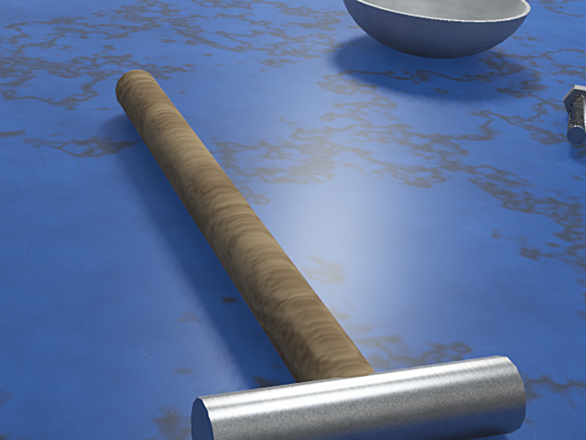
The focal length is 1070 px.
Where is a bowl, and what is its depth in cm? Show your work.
Location: (439, 31)
Edge pixels: (363, 29), (516, 29)
Size in the image = 516 - 363 = 153 px
Real size ≈ 11.0 cm
Depth = focal length * real size / size in the image = 1070 * 11.0 / 153 = 76.9 cm
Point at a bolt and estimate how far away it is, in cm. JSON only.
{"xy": [576, 115], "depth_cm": 65.4}
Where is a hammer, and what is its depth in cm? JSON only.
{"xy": [308, 324], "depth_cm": 38.2}
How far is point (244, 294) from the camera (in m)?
0.423
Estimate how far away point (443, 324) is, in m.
0.441
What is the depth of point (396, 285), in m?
0.467
